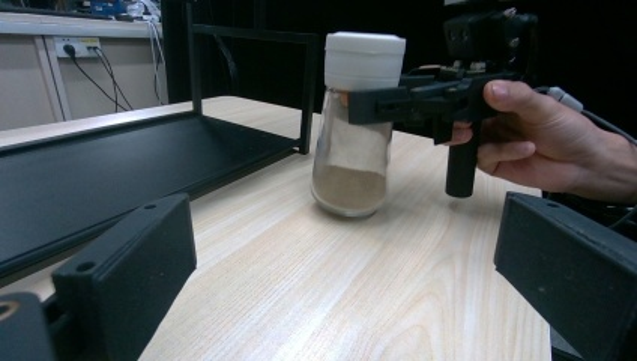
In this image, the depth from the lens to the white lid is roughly 8.2 inches.
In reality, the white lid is 1.3 inches wide.
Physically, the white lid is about 2.0 inches in length.
